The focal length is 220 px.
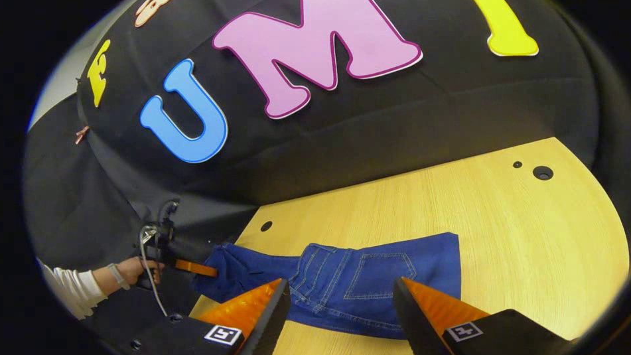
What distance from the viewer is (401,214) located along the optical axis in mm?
470

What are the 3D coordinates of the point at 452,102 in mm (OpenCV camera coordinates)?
(286, -189, 360)

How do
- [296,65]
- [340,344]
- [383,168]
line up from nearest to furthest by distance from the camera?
1. [340,344]
2. [296,65]
3. [383,168]

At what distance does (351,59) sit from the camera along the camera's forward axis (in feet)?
1.15

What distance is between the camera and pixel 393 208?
1.628ft

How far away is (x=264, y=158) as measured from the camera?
590 millimetres

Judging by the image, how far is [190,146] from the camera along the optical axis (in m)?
0.60

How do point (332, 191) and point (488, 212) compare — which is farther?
point (332, 191)

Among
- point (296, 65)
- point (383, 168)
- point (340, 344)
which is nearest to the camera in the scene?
point (340, 344)

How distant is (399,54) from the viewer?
0.32 m

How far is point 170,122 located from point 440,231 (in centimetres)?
81.8

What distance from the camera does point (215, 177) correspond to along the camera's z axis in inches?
26.42

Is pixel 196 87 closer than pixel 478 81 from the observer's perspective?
No

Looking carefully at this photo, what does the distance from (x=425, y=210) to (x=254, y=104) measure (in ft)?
1.62

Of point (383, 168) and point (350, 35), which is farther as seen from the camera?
point (383, 168)

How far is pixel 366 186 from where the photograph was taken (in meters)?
0.61

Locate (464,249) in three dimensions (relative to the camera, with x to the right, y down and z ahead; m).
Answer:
(0.281, 0.152, 0.310)

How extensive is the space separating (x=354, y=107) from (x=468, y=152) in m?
0.33

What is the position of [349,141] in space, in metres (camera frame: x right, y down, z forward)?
(0.081, -0.101, 0.504)

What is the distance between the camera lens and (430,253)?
331 mm

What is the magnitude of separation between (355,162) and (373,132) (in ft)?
0.38

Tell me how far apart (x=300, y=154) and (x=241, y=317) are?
0.50m

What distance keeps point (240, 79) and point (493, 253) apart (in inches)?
26.33
